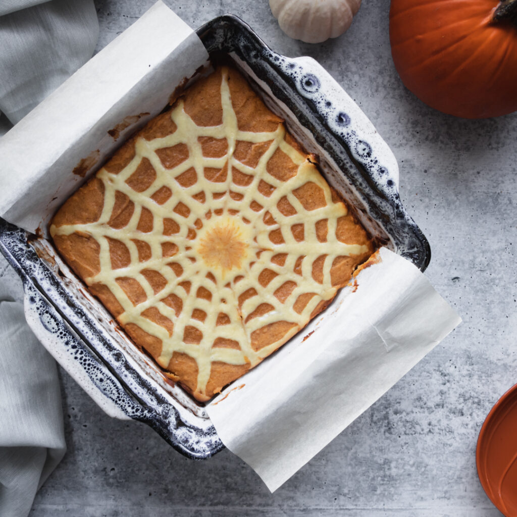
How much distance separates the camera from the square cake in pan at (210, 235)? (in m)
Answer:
0.654 m from the camera.
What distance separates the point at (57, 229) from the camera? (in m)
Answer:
0.642 m from the camera.
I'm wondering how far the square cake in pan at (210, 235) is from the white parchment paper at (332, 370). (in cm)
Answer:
Roughly 15.0 cm in a straight line.
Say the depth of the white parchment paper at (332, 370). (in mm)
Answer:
About 609 mm from the camera.
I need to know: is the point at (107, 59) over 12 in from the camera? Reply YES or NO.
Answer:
YES
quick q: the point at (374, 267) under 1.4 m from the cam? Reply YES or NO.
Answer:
YES
